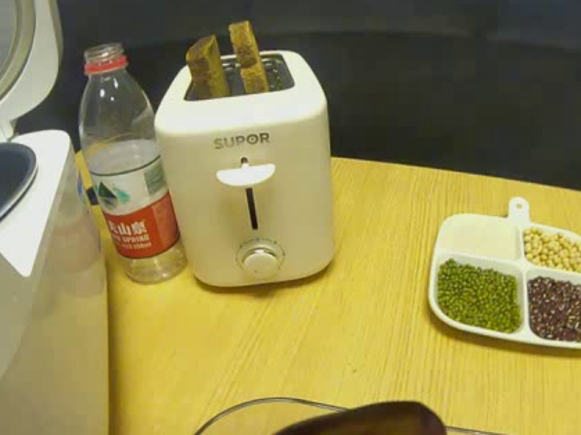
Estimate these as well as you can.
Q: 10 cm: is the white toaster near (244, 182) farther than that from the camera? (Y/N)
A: Y.
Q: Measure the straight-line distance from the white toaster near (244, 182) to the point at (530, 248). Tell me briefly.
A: Close to 26.9 cm.
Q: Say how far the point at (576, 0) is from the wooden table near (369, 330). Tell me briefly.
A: Around 51.9 cm.
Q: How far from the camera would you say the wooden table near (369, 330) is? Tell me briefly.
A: The wooden table near (369, 330) sits about 31.1 cm away.
